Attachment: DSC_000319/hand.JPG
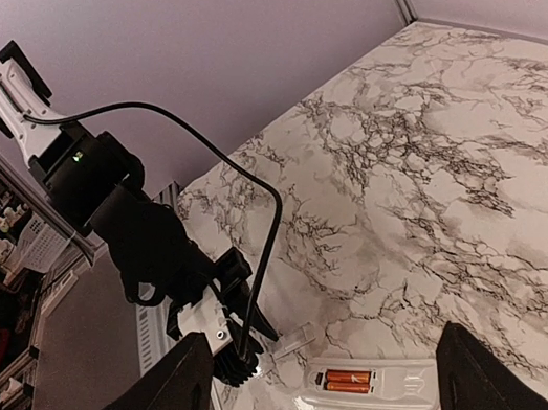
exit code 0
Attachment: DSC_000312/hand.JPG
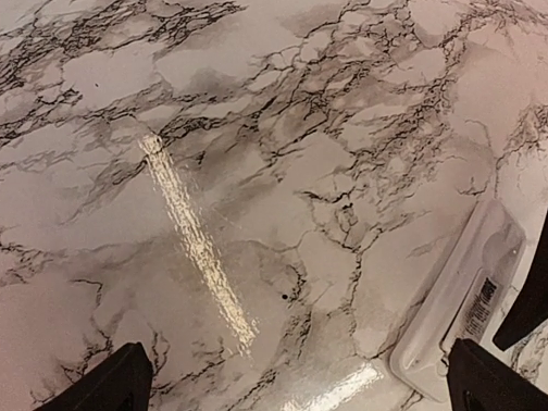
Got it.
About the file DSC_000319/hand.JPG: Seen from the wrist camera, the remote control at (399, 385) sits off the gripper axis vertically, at 205 mm down.
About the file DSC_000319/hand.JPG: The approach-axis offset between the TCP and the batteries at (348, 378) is 111 mm.
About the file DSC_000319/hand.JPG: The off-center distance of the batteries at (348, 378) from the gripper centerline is 26 mm to the right.
